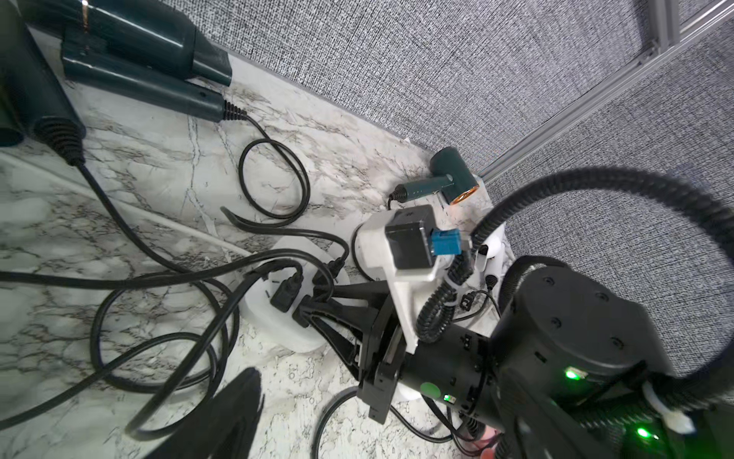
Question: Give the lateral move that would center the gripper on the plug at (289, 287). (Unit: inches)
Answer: 3.0 inches left

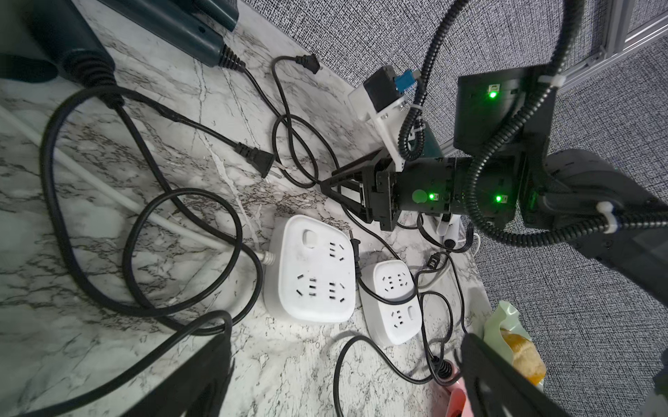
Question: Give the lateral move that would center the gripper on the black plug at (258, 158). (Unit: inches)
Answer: 3.4 inches left

